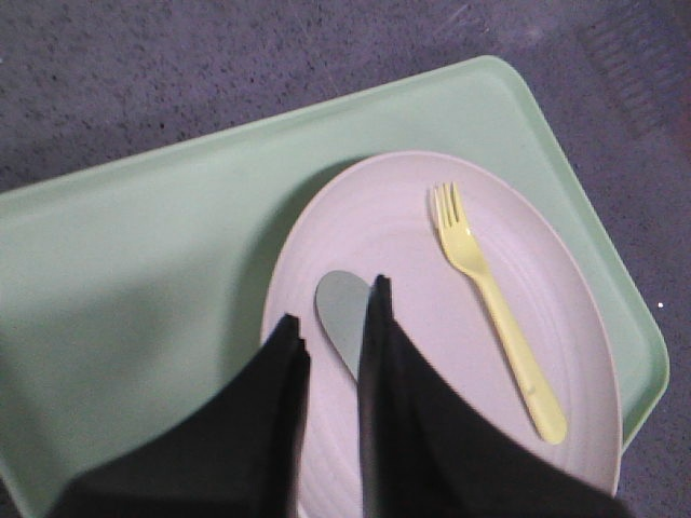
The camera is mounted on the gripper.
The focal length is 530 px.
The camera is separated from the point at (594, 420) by 0.313 meters.
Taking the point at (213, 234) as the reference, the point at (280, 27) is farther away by 0.068 meters.
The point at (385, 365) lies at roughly 0.101 meters from the camera.
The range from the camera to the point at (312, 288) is 0.255 meters.
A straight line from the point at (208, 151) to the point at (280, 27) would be 0.103 meters long.
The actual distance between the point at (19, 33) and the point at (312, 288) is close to 0.170 meters.
